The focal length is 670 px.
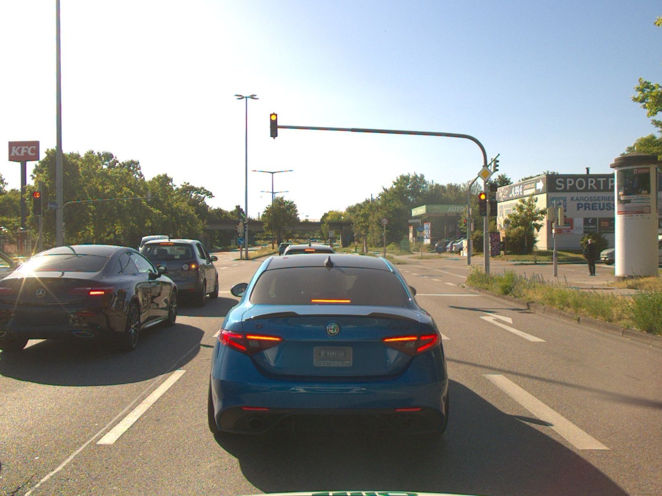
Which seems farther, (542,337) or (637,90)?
(637,90)

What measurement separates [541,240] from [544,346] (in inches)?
1911

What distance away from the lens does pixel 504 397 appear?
701 cm

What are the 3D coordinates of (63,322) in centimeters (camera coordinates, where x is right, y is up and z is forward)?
(-331, -88, 828)

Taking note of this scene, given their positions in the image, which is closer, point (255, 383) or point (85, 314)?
point (255, 383)

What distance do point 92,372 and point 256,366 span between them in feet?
13.7

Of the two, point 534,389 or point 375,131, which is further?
point 375,131

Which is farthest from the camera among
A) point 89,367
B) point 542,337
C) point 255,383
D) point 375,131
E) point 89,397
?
point 375,131

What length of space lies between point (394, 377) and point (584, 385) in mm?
3913

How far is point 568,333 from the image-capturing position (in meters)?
12.0

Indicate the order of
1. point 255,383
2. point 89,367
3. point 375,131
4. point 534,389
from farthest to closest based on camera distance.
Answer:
point 375,131 → point 89,367 → point 534,389 → point 255,383

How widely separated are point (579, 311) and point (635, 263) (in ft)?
31.0

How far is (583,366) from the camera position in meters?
8.75

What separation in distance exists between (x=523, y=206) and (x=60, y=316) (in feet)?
162

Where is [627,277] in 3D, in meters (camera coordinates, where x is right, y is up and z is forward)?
(9.41, -0.88, 21.20)

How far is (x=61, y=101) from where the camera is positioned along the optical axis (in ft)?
83.3

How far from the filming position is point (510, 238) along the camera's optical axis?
181ft

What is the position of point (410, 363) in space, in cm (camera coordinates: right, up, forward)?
(55, -76, 461)

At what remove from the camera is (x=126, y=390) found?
6.88 metres

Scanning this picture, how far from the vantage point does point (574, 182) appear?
55322mm

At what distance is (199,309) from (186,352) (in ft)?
20.8

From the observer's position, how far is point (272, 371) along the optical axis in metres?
4.56

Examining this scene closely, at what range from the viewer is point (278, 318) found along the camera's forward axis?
4.55 metres
